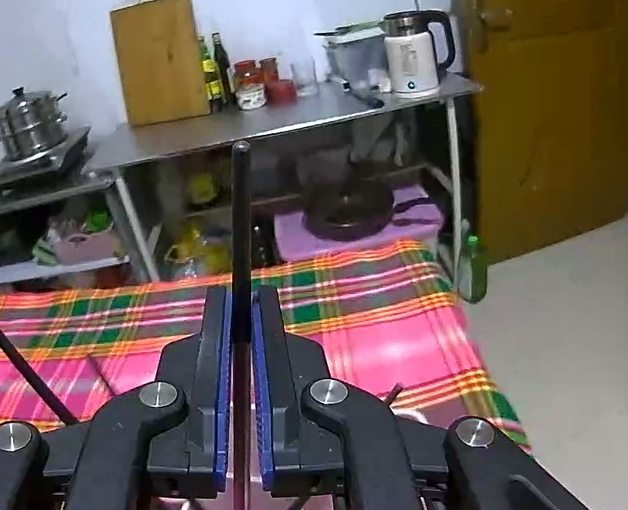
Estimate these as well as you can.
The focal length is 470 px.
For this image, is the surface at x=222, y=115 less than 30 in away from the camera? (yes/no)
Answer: No
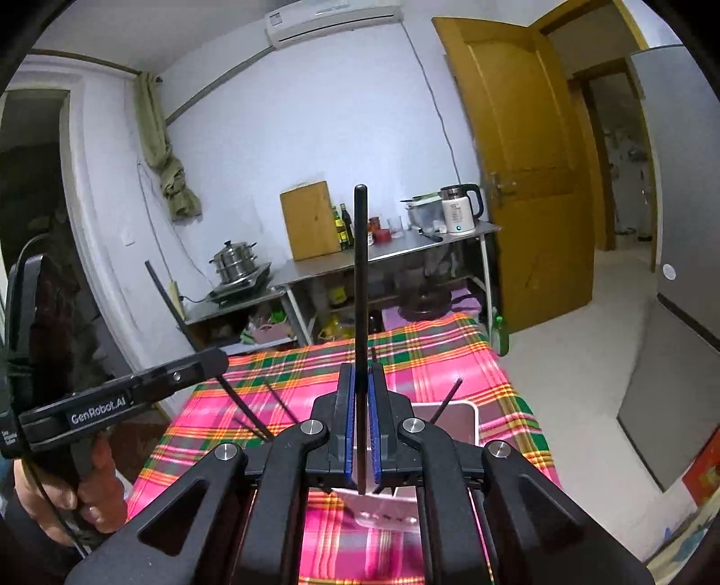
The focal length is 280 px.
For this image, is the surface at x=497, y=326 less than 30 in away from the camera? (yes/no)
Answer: No
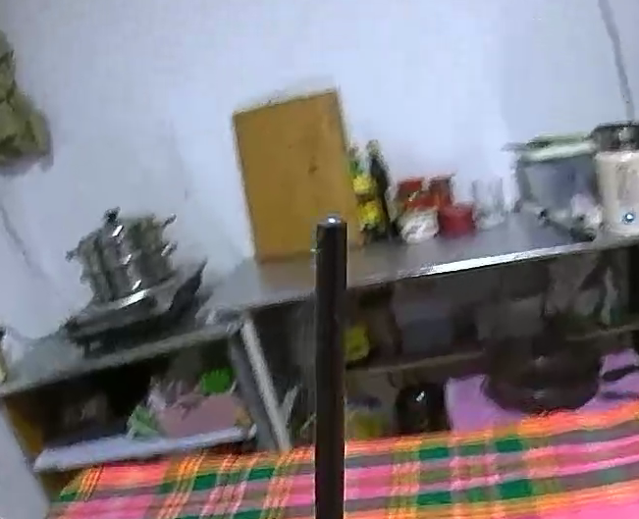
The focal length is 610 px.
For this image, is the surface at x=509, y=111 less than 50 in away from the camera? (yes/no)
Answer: No
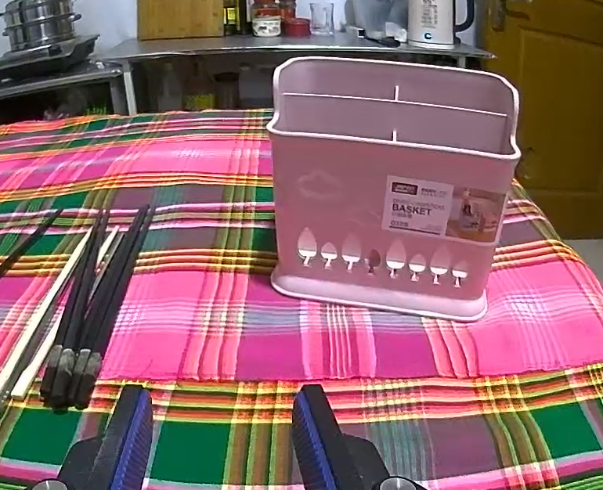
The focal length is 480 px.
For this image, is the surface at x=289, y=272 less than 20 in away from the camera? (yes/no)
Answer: Yes
